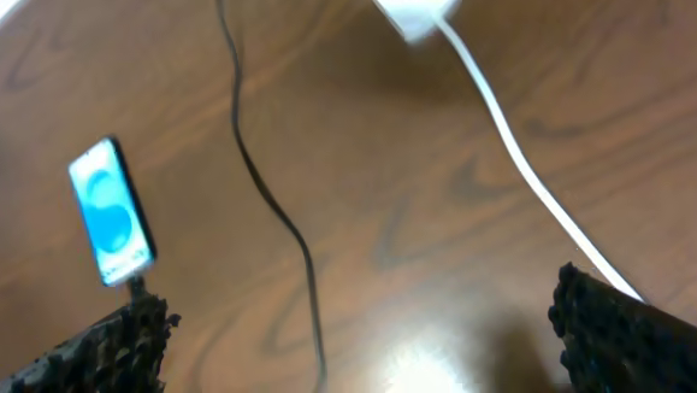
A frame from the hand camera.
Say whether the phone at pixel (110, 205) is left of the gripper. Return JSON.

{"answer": true}

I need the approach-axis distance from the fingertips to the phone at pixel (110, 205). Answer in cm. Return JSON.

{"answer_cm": 30.9}

